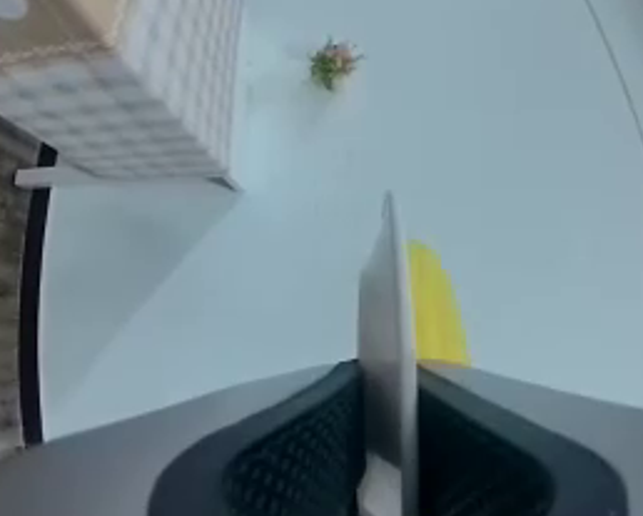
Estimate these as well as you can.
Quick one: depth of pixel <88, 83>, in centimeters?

47.1 cm

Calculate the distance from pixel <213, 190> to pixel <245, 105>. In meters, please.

0.272 m

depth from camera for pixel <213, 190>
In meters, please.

1.027 m

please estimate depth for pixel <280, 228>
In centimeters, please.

99.6 cm

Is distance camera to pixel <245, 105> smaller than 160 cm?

yes

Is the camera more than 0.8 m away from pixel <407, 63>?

yes

